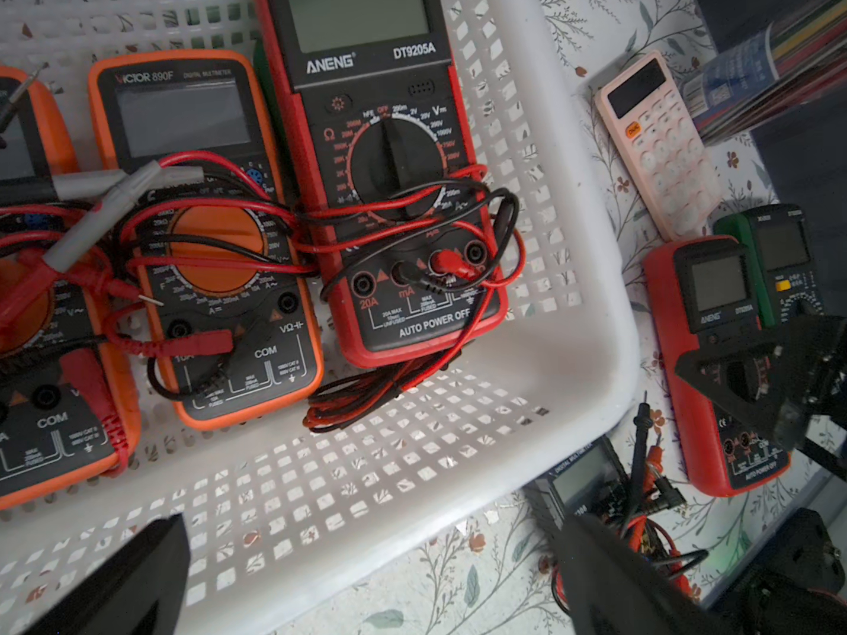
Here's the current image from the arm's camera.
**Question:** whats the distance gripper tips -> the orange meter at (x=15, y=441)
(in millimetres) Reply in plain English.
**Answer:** The straight-line distance between the gripper tips and the orange meter at (x=15, y=441) is 163 mm.

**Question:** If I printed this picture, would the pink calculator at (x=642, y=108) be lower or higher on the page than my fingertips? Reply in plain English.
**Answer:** In the picture, the pink calculator at (x=642, y=108) appears higher than the fingertips.

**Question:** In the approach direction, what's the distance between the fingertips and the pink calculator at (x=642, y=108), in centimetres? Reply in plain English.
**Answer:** The forward distance from the fingertips along the gripper's axis to the pink calculator at (x=642, y=108) is 31 cm.

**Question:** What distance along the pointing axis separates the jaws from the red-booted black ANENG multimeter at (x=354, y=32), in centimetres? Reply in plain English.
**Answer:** The fingertips would draw level with the red-booted black ANENG multimeter at (x=354, y=32) after a forward move of 16 cm.

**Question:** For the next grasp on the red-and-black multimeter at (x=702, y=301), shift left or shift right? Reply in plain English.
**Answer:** Relative to the end effector, the red-and-black multimeter at (x=702, y=301) falls on the right.

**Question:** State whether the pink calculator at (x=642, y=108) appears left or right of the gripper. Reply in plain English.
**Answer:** To bring the tool in line with the pink calculator at (x=642, y=108), nudge it right.

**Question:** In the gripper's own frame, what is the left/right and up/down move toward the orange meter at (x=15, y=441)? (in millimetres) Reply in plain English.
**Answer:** Aligning the claw with the orange meter at (x=15, y=441) in the gripper's frame takes 147 mm left and 32 mm down.

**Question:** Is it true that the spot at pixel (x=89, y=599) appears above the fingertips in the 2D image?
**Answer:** No.

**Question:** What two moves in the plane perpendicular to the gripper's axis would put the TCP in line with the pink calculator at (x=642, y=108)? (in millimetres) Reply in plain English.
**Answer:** To center the pink calculator at (x=642, y=108) on the tool axis, the gripper moves 231 mm right and 79 mm up.

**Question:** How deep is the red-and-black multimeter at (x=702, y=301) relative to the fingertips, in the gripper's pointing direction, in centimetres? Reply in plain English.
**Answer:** The axial distance from the jaws to the red-and-black multimeter at (x=702, y=301) is 22 cm.

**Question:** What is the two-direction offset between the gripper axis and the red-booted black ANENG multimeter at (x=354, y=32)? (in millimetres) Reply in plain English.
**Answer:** In gripper coordinates, pointing the fingers straight at the red-booted black ANENG multimeter at (x=354, y=32) calls for a shift of 6 mm left and 113 mm up.

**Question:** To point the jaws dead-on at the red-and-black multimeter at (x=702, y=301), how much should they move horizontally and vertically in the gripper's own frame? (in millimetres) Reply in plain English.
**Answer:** The in-plane displacement from the gripper axis to the red-and-black multimeter at (x=702, y=301) amounts to 262 mm right and 46 mm down.

